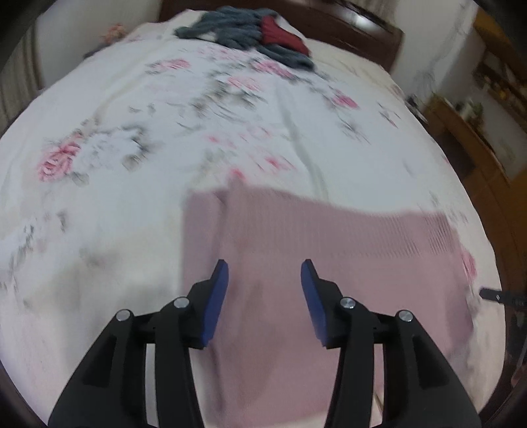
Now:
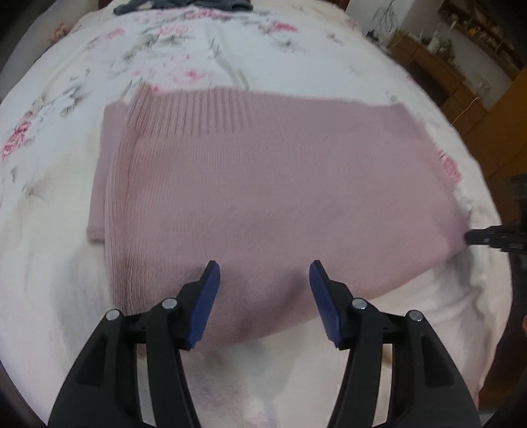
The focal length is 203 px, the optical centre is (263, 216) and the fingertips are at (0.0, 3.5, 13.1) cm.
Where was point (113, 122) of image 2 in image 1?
[204, 220]
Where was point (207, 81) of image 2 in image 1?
[289, 175]
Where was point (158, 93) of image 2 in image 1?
[246, 182]
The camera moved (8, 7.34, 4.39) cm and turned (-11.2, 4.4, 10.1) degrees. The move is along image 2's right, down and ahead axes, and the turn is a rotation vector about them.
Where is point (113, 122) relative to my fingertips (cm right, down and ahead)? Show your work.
Same point in image 1: (204, 220)
Lens distortion: too large to triangulate
Depth by eye ≈ 15.9 cm
Right of the camera ≈ -16.4 cm
Down from the camera ≈ -10.3 cm
Offset = (right, down, depth) − fingertips = (-16.4, -10.3, 15.9) − (0.0, 3.5, 13.1) = (-16.4, -13.8, 2.8) cm
Between the fingers? no
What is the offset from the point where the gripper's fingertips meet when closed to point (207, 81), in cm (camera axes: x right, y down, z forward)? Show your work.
Same point in image 1: (289, 175)
Lens distortion: too large to triangulate
Depth by eye ≈ 23.4 cm
Right of the camera ≈ -8.0 cm
Down from the camera ≈ -19.3 cm
Offset = (right, down, depth) − fingertips = (-8.0, -19.3, 23.4) − (0.0, 3.5, 13.1) = (-8.0, -22.8, 10.3) cm
Between the fingers? no
